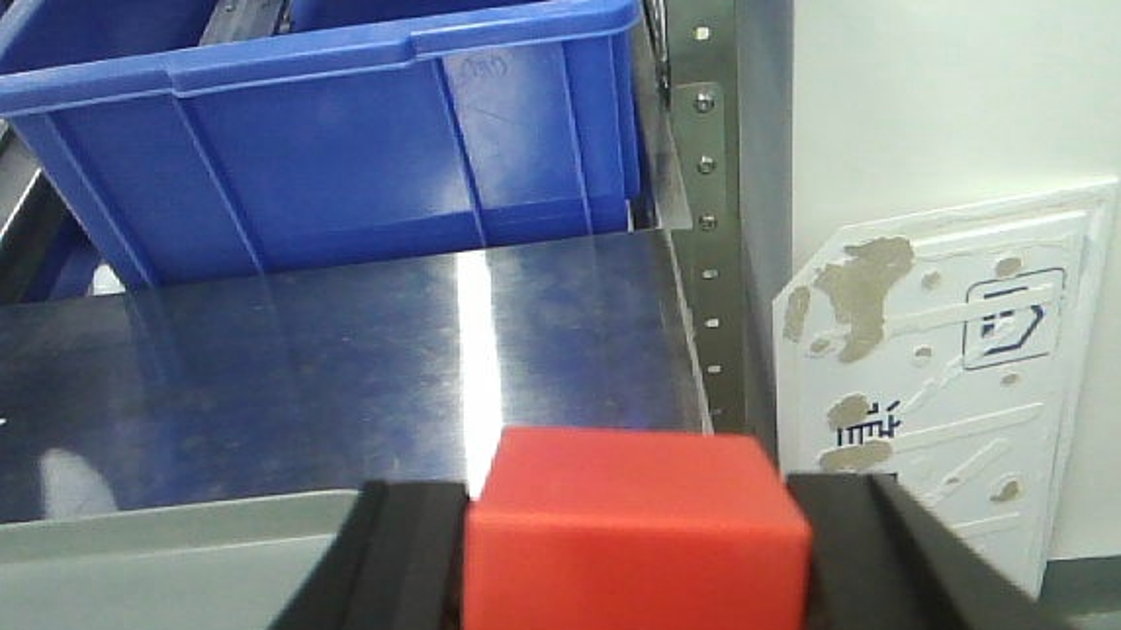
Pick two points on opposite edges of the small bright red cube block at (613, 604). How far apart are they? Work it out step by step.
True size ≈ 3.5 cm
Endpoints: (462, 604), (807, 604)
Size in pixels = 807 − 462 = 345 px
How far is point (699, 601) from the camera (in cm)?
9.0
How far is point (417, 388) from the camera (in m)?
0.47
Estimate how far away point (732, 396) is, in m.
0.85
